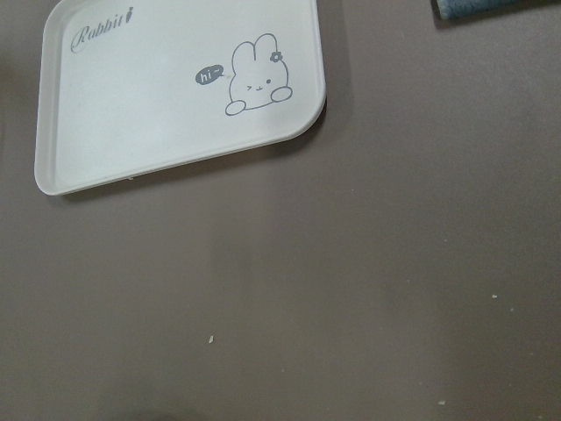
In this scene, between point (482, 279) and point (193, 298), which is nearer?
point (482, 279)

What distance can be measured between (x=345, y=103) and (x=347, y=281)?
127 millimetres

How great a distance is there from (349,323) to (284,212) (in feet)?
0.298

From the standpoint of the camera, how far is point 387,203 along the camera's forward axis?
0.271m

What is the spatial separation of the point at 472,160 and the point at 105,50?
1.192 ft

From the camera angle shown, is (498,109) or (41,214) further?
(41,214)

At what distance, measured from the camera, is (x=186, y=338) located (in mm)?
318

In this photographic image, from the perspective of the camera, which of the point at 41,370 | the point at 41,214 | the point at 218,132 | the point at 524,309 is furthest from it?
the point at 41,214

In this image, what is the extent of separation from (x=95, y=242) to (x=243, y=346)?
7.04 inches

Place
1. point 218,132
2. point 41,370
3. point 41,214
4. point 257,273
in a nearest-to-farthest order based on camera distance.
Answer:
point 257,273 < point 218,132 < point 41,370 < point 41,214

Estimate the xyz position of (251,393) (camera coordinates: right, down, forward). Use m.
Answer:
(-0.022, 0.131, 0.288)

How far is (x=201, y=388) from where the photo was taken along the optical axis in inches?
12.02

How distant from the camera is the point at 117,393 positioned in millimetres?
337

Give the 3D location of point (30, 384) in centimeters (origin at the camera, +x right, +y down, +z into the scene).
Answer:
(-23.7, 16.6, 38.1)

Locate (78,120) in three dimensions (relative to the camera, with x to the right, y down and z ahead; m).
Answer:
(-0.207, -0.090, 0.412)

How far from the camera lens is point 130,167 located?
37.2 centimetres

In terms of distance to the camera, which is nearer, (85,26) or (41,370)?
(41,370)

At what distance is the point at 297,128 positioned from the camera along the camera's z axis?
29.8 centimetres

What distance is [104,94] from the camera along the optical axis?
0.403 metres

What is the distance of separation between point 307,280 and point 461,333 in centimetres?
10.2

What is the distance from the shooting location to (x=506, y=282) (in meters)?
0.235

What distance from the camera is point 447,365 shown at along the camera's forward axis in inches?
9.46

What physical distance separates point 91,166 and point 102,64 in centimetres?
10.7
